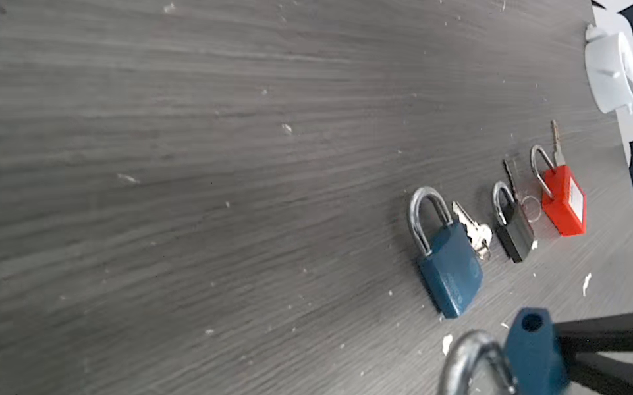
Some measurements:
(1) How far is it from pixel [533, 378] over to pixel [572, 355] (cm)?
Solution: 3.0 cm.
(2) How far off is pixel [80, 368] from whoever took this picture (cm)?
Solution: 12.9 cm.
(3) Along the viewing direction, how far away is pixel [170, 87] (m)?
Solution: 0.159 m.
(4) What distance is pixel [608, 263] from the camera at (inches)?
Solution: 16.7 in.
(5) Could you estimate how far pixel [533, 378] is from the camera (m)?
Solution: 0.110 m.
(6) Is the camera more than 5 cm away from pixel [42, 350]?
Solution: Yes.
